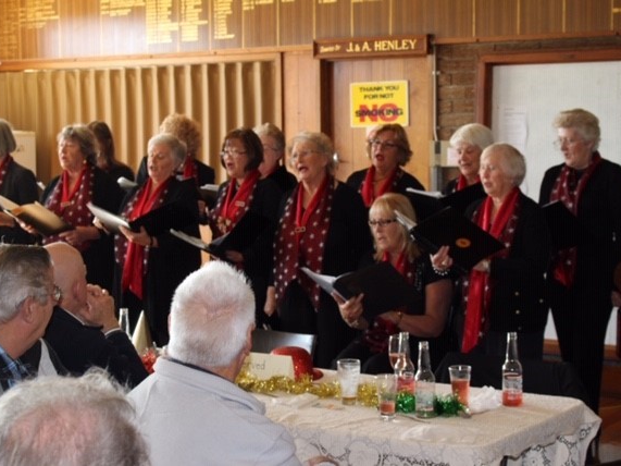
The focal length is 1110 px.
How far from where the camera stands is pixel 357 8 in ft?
26.9

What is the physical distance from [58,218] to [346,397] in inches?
129

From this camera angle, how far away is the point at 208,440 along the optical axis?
266cm

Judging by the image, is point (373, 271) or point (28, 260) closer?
point (28, 260)

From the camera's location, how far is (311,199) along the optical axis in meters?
5.91

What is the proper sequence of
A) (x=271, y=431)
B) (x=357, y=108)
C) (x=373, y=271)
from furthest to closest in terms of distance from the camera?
(x=357, y=108) > (x=373, y=271) > (x=271, y=431)

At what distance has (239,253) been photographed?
240 inches

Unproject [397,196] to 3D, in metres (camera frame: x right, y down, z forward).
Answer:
(0.41, -0.17, 5.22)

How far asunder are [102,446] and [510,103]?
21.5 feet

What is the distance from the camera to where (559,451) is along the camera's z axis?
12.1ft

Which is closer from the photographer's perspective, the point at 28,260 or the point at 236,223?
the point at 28,260

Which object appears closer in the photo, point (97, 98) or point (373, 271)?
point (373, 271)

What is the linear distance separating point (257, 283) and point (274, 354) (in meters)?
2.12

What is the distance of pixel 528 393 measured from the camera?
3991 millimetres

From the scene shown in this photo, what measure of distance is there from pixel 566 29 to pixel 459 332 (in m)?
2.98

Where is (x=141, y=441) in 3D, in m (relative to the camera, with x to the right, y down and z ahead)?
(-0.23, 0.28, 1.49)

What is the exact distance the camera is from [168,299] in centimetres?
658

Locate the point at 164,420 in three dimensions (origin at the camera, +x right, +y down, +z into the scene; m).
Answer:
(-0.35, 0.45, 2.69)

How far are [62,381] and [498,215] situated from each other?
153 inches

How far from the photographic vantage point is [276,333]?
4.81m

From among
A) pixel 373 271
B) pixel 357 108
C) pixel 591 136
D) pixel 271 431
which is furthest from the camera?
pixel 357 108

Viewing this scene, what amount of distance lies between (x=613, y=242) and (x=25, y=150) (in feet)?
18.5

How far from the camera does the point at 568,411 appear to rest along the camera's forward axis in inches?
145
